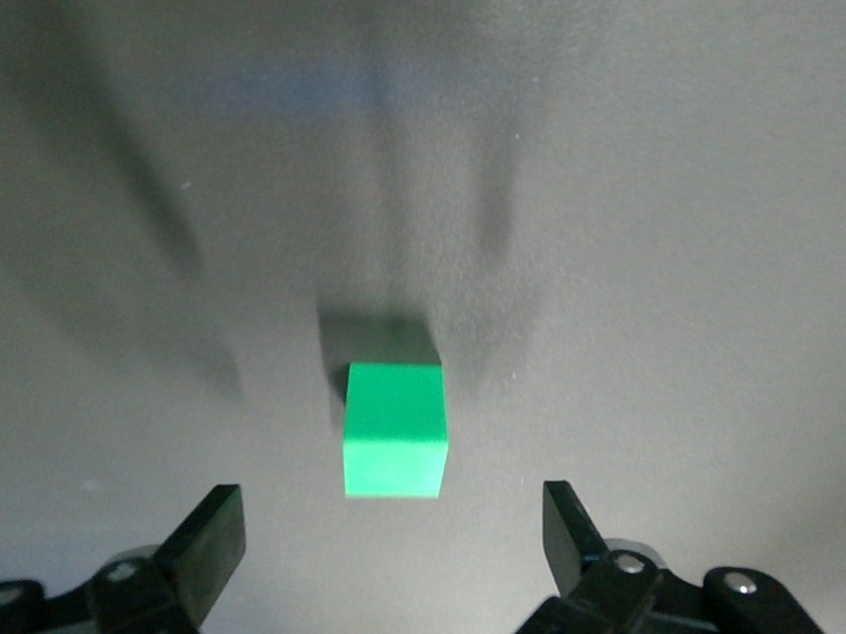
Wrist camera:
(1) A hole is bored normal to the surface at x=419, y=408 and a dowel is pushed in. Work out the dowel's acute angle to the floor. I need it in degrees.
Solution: 3
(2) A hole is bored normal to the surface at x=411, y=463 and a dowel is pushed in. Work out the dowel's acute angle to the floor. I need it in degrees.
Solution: 85
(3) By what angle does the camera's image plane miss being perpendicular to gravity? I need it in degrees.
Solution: 42
